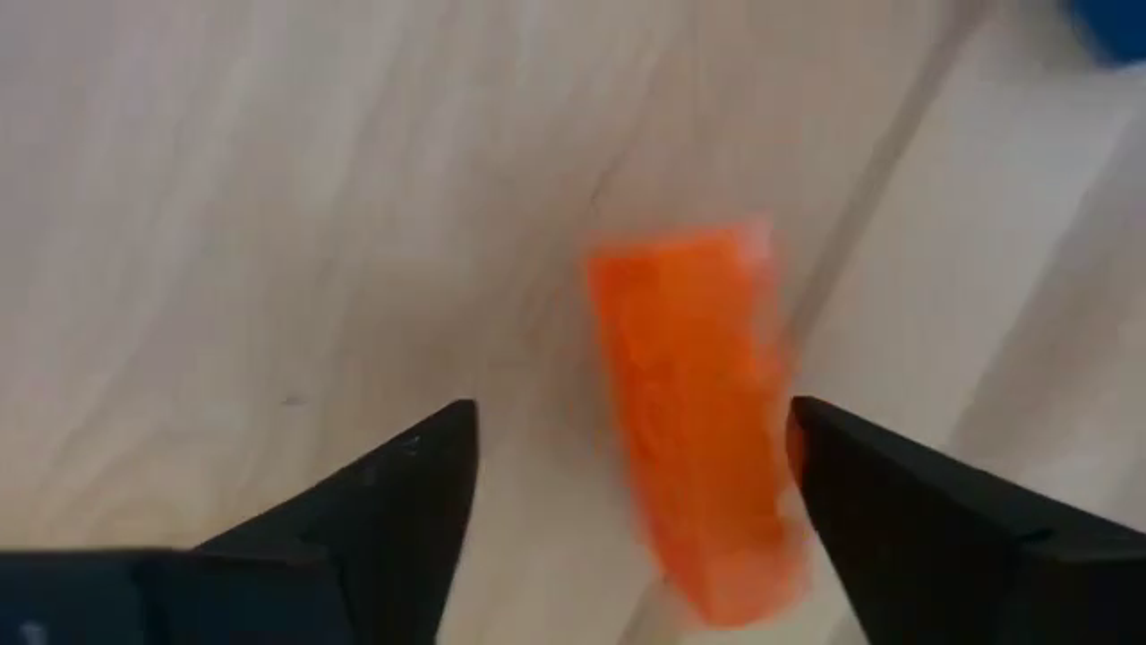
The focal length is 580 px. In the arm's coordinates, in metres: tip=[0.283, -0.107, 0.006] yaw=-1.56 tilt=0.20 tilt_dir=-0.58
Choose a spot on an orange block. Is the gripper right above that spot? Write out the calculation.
Orange block: pixel (699, 421)
Going straight down, the gripper lands at: (617, 404)
Gap right in the image ≈ 0.010 m
Gap up in the image ≈ 0.005 m (measured in the arm's xy plane; from this camera angle, the point appears below the landing spot)
Image right, in the arm's axes = (cos(yaw), sin(yaw)) = (cos(-1.56), sin(-1.56)) = (0.011, -1.000)
Image up, in the arm's axes = (-sin(yaw), cos(yaw)) = (1.000, 0.011)
Move = gap right * image right + gap up * image up = 0.010 * (0.011, -1.000) + 0.005 * (1.000, 0.011) = (0.005, -0.010) m
New position = tip + move = (0.283, -0.107) + (0.005, -0.010) = (0.288, -0.117) m
Distance to move = sqrt(0.005^2 + (-0.010)^2) = 0.011 m
Lined up (within 0.02 m)? 0.011 < 0.02, so yes
